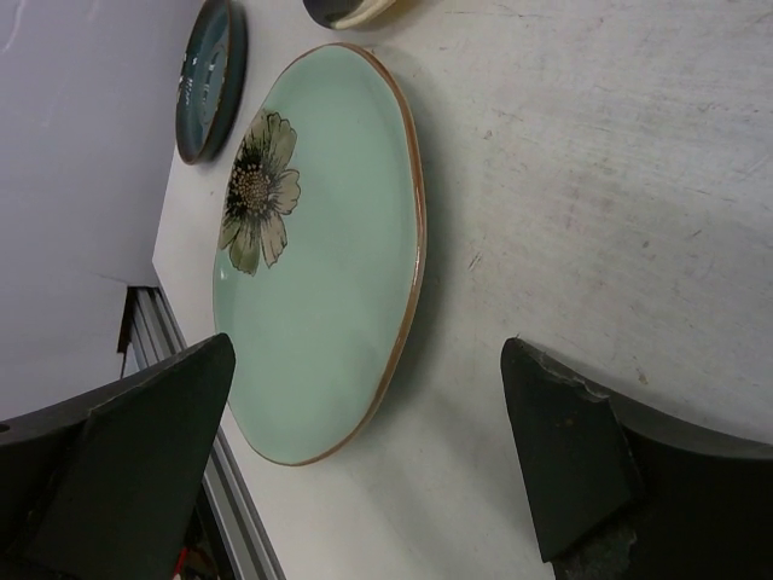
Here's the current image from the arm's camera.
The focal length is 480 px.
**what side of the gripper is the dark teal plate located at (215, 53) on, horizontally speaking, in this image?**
left

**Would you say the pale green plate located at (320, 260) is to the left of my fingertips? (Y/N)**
Y

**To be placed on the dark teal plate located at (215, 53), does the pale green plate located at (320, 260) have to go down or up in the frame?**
up

